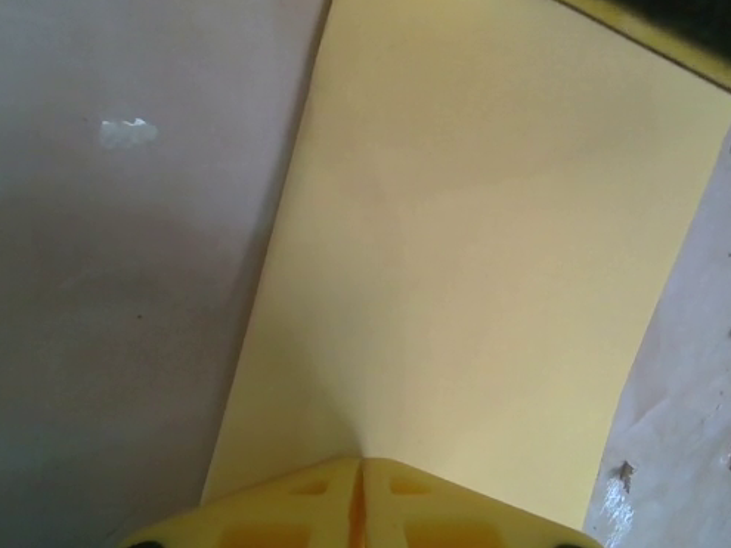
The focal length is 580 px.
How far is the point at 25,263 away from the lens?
0.060 metres

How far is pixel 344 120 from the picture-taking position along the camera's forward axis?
78mm

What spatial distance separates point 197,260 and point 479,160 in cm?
4.8

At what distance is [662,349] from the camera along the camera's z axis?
14.1cm

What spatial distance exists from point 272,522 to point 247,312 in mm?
26

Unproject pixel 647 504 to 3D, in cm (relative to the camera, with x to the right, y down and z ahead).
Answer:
(7.5, 6.1, 15.5)

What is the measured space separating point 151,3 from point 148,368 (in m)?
0.042

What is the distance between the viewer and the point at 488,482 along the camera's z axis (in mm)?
112

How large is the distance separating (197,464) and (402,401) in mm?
34

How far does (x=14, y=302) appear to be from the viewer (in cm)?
6.0

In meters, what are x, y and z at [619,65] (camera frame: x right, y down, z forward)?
(0.046, -0.038, 0.106)

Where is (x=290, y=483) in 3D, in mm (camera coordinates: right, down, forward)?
(-10, 29, 80)

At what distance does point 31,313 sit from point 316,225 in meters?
0.036

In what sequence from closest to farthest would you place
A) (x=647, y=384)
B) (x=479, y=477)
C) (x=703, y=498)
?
(x=479, y=477) → (x=647, y=384) → (x=703, y=498)

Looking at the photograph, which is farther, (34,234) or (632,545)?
(632,545)

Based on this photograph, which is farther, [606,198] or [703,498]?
[703,498]

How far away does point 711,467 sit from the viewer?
0.569 feet

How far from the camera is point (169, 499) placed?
7.5 cm

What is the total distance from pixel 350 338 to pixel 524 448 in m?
0.052

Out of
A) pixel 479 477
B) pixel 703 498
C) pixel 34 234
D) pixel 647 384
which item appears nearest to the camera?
pixel 34 234

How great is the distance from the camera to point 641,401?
0.462 ft

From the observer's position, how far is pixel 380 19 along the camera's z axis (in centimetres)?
7.8

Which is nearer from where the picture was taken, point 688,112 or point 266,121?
point 266,121
